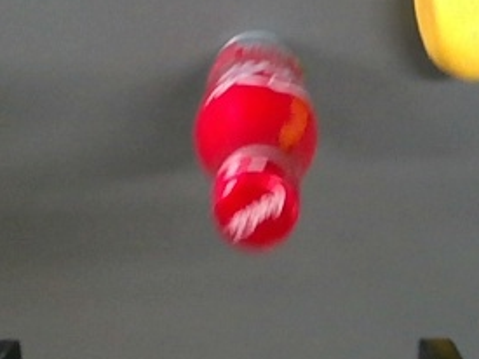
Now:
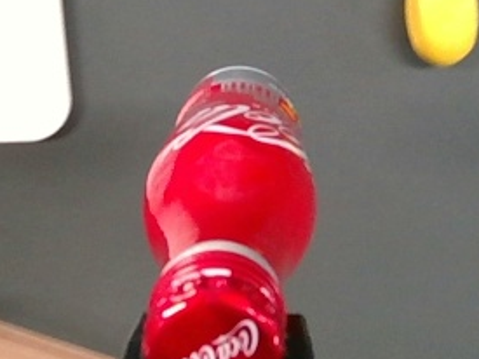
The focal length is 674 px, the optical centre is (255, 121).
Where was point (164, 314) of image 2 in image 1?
moved
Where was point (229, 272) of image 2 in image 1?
moved
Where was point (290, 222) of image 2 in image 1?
moved
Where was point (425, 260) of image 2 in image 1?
[452, 335]
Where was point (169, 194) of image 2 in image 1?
moved
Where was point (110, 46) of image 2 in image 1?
out of view
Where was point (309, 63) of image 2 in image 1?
hidden
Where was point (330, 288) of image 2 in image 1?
out of view
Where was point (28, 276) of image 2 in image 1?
out of view
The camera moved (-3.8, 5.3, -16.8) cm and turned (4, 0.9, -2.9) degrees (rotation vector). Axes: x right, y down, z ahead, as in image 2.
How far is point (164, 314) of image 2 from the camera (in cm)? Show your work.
Match in image 1: it moved, so can't triangulate
Depth ≈ 12.8 cm
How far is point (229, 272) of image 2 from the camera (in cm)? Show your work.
Match in image 1: it moved, so can't triangulate
Depth ≈ 13.1 cm
